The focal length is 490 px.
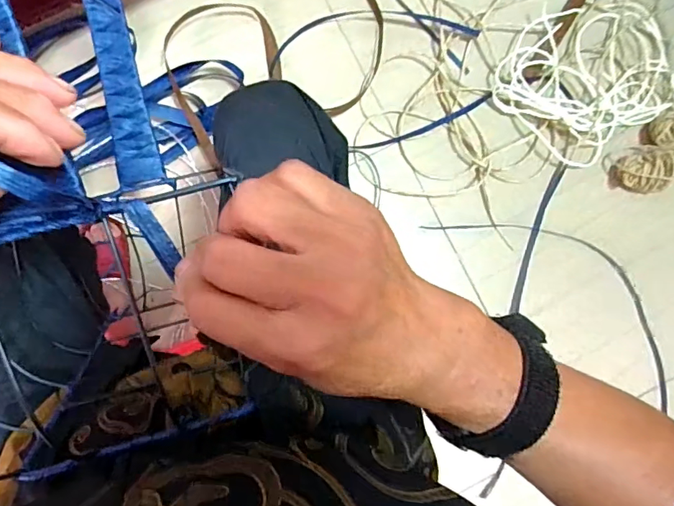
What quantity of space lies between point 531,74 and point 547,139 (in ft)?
0.403

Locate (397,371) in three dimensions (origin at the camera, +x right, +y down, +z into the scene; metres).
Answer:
(0.025, 0.051, 0.221)

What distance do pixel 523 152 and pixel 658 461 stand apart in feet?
2.523

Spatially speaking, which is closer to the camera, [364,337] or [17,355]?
[364,337]

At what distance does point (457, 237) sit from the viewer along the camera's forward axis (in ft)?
3.091

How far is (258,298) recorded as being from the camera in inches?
7.37

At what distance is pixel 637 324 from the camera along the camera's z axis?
3.212 feet

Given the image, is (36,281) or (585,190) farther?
(585,190)

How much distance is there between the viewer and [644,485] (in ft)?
0.857

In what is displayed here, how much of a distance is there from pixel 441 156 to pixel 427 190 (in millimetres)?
67

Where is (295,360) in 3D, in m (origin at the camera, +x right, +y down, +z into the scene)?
(-0.017, 0.041, 0.188)

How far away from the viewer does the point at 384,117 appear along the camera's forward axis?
92.1cm

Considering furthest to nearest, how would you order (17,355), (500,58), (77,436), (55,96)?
(500,58), (17,355), (77,436), (55,96)

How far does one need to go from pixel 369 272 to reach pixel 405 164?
2.500 ft

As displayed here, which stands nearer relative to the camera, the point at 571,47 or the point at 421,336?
the point at 421,336

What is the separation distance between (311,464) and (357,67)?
81.4 centimetres

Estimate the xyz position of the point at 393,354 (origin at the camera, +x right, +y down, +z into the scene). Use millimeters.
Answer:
(22, 42, 213)

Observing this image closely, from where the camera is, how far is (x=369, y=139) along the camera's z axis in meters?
0.916

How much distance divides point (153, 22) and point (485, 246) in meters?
0.730

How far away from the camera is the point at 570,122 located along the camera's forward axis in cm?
94.7

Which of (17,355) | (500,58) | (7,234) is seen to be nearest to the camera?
(7,234)

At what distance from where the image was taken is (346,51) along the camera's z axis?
91.4 centimetres

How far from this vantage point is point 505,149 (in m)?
0.945
